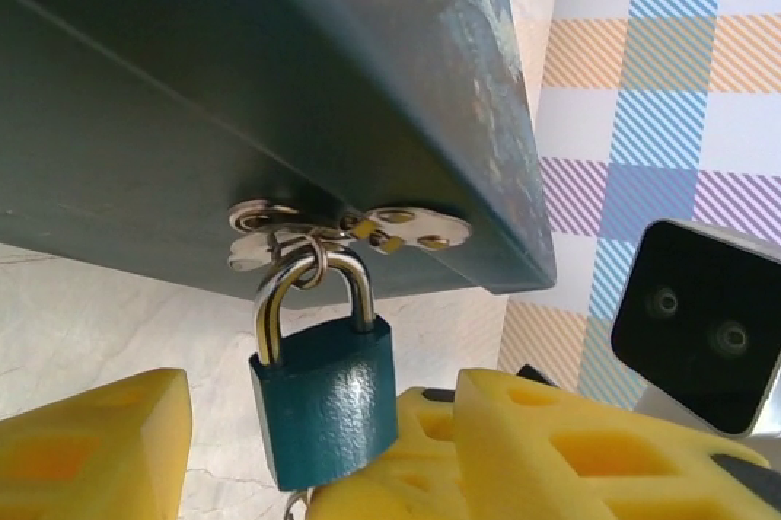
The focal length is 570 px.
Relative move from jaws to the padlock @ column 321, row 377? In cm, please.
0.0 cm left, then 0.4 cm up, then 0.1 cm forward
